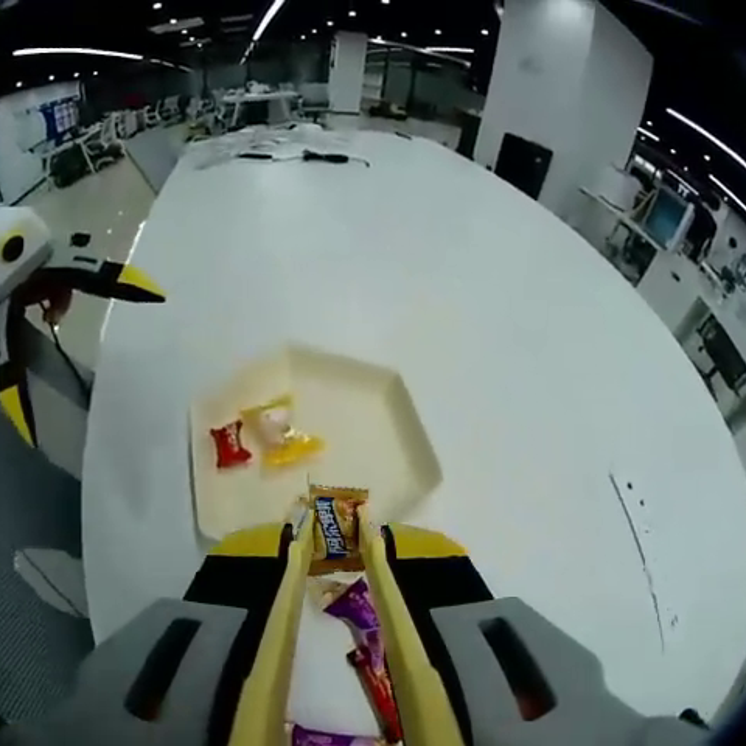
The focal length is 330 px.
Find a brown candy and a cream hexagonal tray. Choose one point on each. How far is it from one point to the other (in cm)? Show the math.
Brown candy: at (336, 529), depth ≈ 12.2 cm
Cream hexagonal tray: at (378, 412), depth ≈ 31.7 cm
Gap across the image ≈ 4.8 cm
Depth gap = 31.7 - 12.2 = 19.5 cm
Distance = √(gap across the image² + depth gap²) = √(4.8² + 19.5²) = 20.1 cm
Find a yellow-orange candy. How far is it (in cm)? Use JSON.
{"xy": [285, 435], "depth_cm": 27.2}
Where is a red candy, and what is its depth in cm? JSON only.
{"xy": [227, 446], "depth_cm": 27.1}
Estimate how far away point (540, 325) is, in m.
0.44
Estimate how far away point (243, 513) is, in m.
0.25
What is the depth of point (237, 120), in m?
3.55
